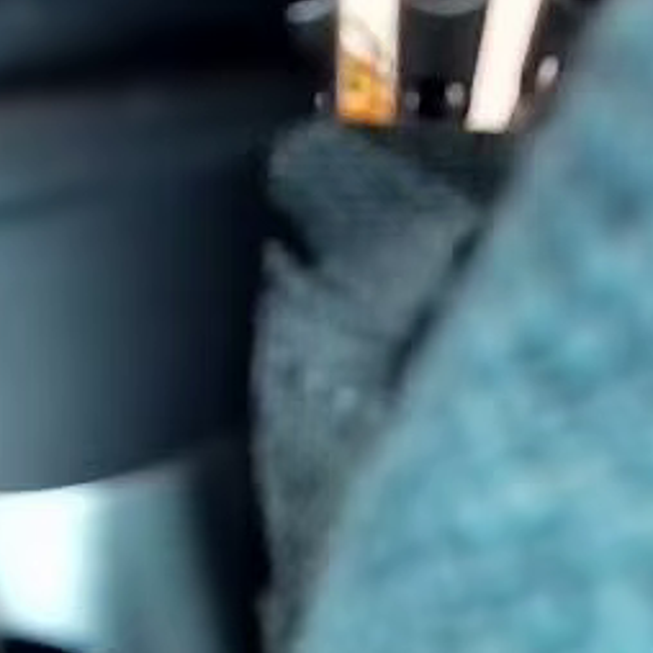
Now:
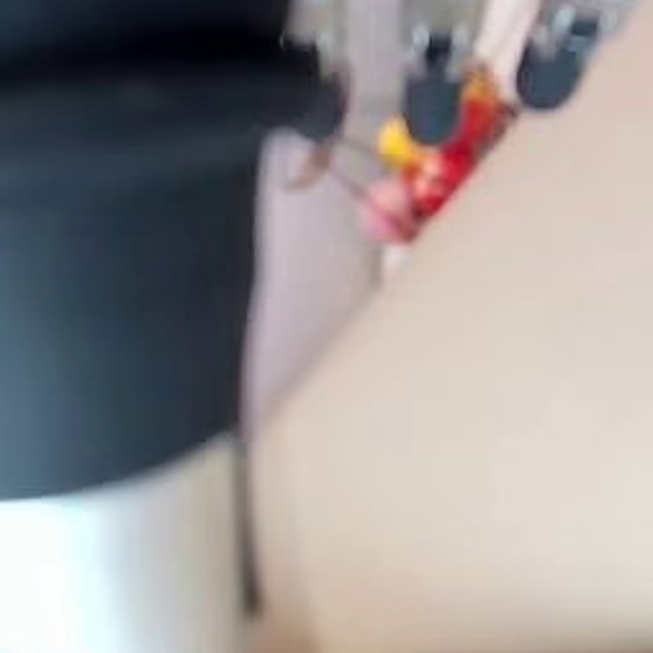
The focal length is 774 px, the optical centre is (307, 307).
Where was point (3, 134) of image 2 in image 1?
on the gripper
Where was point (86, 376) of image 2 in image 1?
on the gripper
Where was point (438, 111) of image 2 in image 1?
moved
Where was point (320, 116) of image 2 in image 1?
on the gripper
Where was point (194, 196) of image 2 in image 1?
on the gripper
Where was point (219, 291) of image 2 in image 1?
on the gripper
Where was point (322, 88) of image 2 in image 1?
on the gripper
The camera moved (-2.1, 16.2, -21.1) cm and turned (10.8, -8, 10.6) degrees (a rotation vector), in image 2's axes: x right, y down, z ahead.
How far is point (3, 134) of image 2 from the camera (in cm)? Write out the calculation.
Match in image 1: it moves with the camera, so can't triangulate
Estimated depth ≈ 5.3 cm
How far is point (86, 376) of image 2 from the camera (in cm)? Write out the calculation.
Match in image 1: it moves with the camera, so can't triangulate
Estimated depth ≈ 6.9 cm
